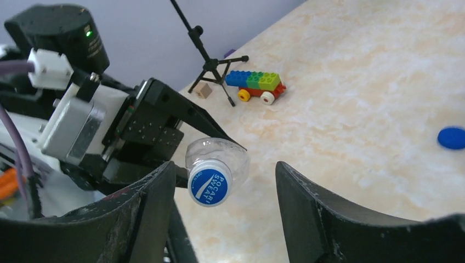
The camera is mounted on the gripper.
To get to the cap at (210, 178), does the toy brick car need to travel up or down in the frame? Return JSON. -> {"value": "down"}
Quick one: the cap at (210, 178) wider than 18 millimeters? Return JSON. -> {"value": true}
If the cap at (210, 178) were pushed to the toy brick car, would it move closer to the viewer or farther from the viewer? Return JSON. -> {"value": "farther"}
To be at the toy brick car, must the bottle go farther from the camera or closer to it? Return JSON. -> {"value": "farther"}
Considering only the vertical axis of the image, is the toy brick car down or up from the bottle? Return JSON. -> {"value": "up"}
